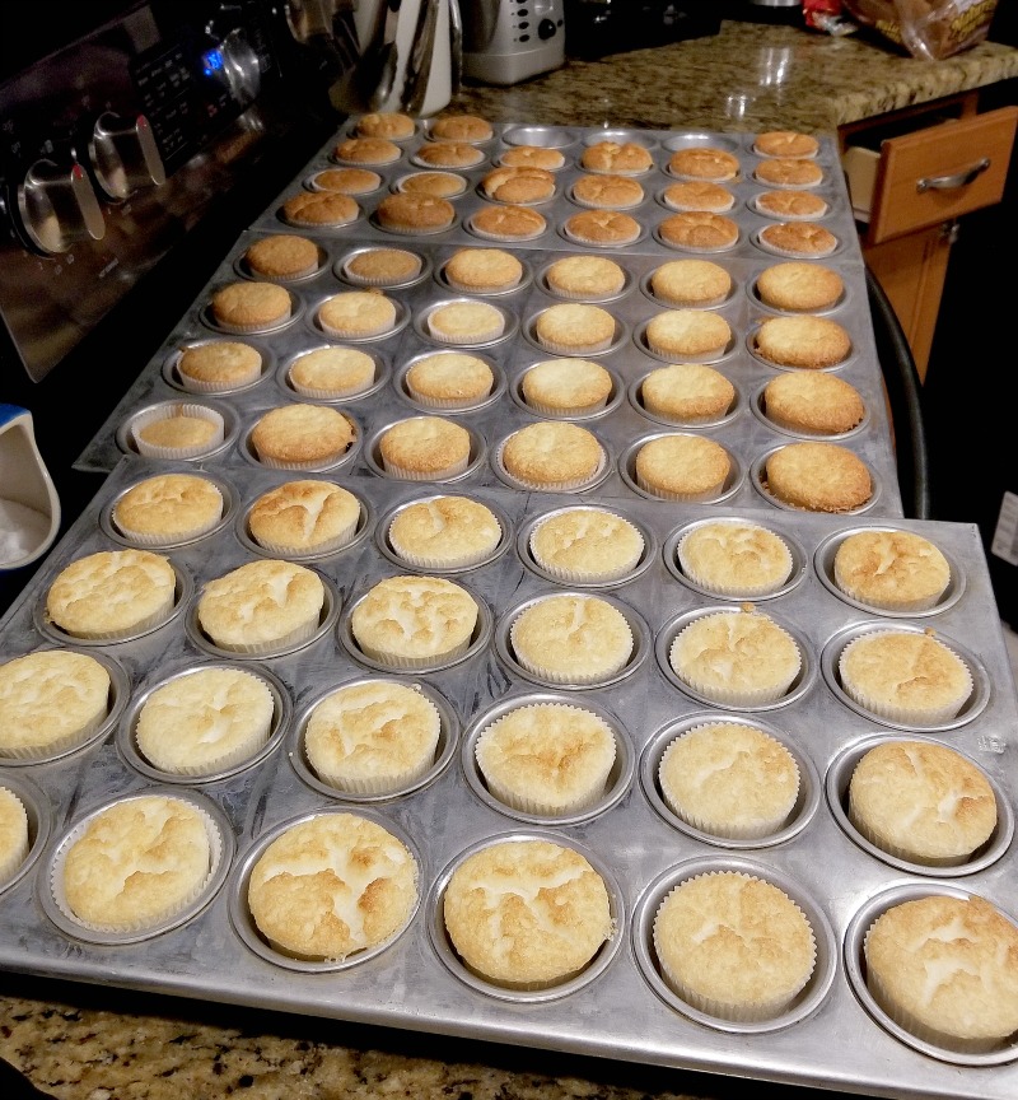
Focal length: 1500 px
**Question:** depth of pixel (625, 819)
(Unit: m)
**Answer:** 0.694 metres

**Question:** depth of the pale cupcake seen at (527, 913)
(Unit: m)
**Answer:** 0.655 metres

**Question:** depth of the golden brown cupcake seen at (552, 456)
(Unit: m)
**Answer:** 0.898 metres

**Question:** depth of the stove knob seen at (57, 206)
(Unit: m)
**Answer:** 0.796 metres

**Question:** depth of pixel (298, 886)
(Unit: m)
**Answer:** 0.663 metres

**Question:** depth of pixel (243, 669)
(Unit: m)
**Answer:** 0.765 metres

